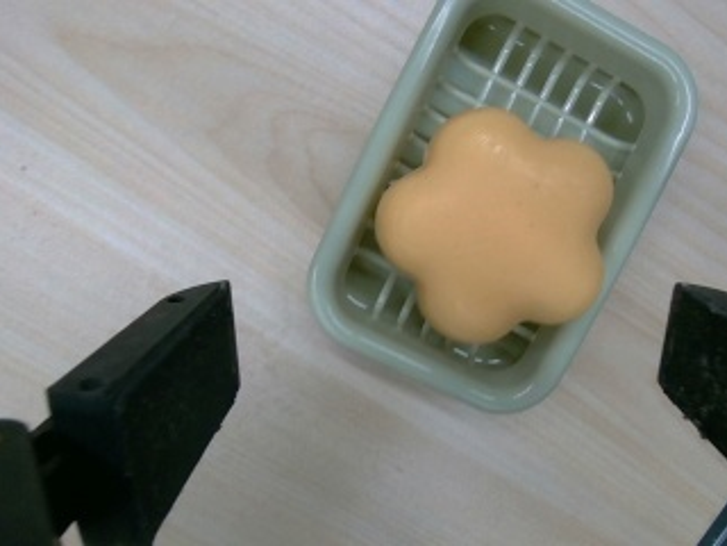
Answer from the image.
Prompt: Locate the pale green soap dish and estimate the distance from the camera (centimetres). If it isn't there, say unknown.
Response: (378, 160), 15.4 centimetres

Prompt: How far from the camera would you say pixel (612, 265) is?
Response: roughly 14.3 centimetres

Prompt: What's the camera's distance to pixel (216, 192)?
Response: roughly 18.0 centimetres

